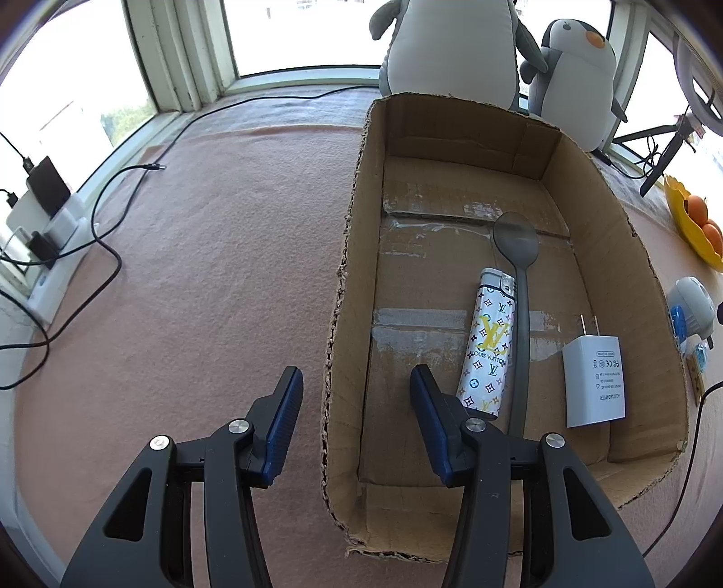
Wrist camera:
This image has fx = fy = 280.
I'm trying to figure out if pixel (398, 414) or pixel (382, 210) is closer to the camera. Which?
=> Going with pixel (398, 414).
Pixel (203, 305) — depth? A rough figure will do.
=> I'd say 16 cm.
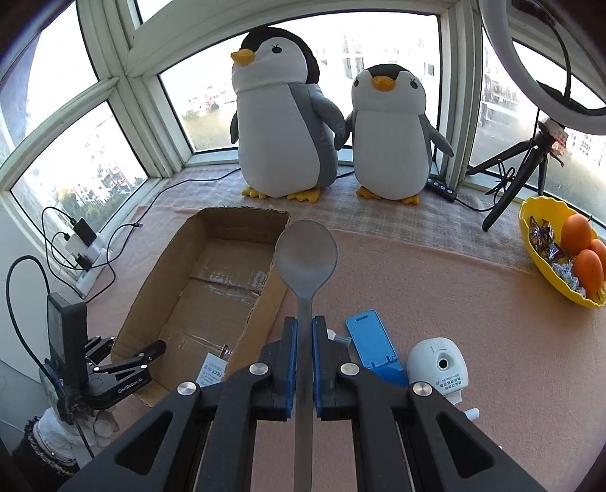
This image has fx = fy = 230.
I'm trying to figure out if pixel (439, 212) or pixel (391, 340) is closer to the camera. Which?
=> Going with pixel (391, 340).
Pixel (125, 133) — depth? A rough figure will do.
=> I'd say 43 cm.
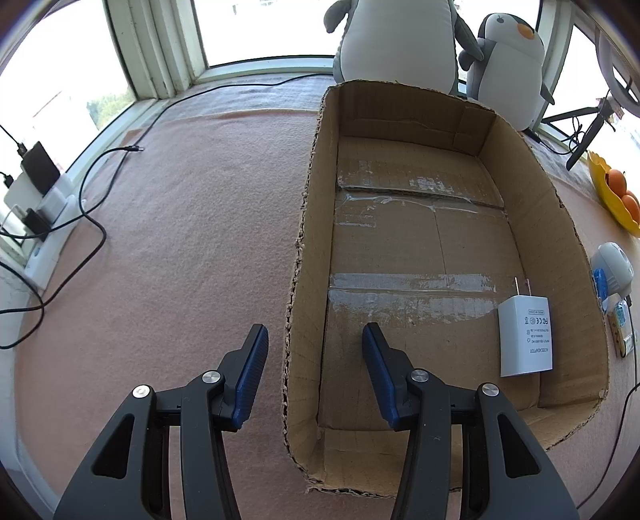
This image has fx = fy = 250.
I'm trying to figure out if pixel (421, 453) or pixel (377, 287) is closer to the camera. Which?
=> Going with pixel (421, 453).
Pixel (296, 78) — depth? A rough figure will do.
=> I'd say 33 cm.
